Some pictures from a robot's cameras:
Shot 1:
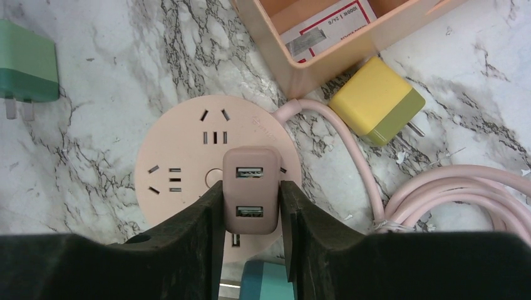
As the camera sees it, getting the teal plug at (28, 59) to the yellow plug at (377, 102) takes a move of 9 in to the right, 1 in down and 1 in back.
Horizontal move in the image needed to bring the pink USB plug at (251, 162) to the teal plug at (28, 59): left.
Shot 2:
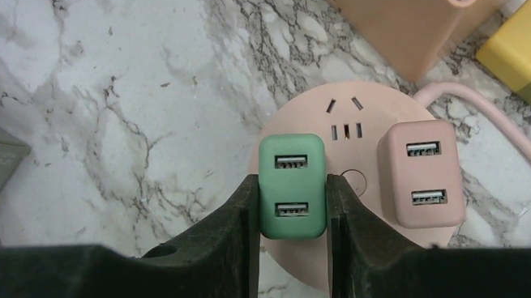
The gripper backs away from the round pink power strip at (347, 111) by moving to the left.
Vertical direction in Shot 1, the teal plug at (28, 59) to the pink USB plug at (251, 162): down.
